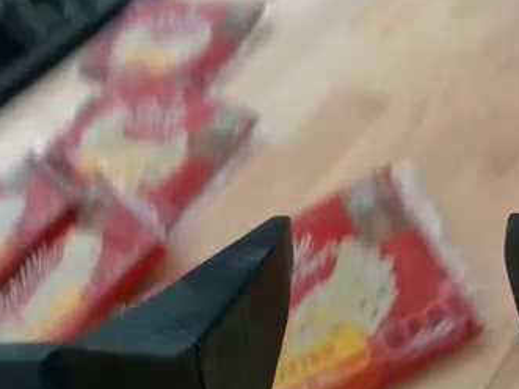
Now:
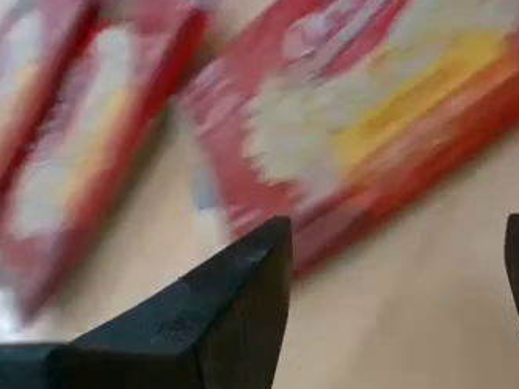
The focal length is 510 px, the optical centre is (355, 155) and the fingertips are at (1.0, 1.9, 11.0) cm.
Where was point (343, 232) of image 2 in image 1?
out of view
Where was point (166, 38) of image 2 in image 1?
[129, 260]
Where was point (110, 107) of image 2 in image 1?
[62, 303]
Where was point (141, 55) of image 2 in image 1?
[105, 266]
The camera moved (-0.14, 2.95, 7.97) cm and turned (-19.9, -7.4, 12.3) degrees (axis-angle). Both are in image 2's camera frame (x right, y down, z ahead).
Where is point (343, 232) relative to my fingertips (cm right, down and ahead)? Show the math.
Same point in image 1: out of view, so can't triangulate
Depth by eye ≈ 16.5 cm
Right of the camera = (x - centre x) · depth / focal length = (343 - 355) · 16.5 / 510 = -0.4 cm
Down from the camera = (y - centre y) · depth / focal length = (232 - 155) · 16.5 / 510 = 2.5 cm
From the fingertips = (right, down, depth) - fingertips = (-0.4, 2.5, 16.5) - (1.0, 1.9, 11.0) = (-1.4, 0.6, 5.5) cm
Would closing now pinch that exact spot? no
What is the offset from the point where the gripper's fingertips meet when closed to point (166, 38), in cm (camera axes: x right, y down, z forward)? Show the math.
Same point in image 1: (129, 260)
Lens distortion: small
Corrected for the turn = (129, 260) rotated by (19.9, 7.4, -12.3) degrees = (215, 117)
Disparity in y = 117 - 38 = 79 px
Pixels from centre = 117 - 155 = -38 px
Depth = (focal length · move down - pixels from centre · move ahead) / disparity = (510 · 2.95 - (-38) · 7.97) / 79 = (1504.5 - (-302.86)) / 79 = 1807.36 / 79 = 22.9 cm
Right of the camera = (x - centre x) · depth / focal length = (166 - 355) · 22.9 / 510 = -8.5 cm
Down from the camera = (y - centre y) · depth / focal length = (38 - 155) · 22.9 / 510 = -5.3 cm
From the fingertips = (right, down, depth) - fingertips = (-8.5, -5.3, 22.9) - (1.0, 1.9, 11.0) = (-9.5, -7.2, 11.9) cm
Would closing now pinch that exact spot? no
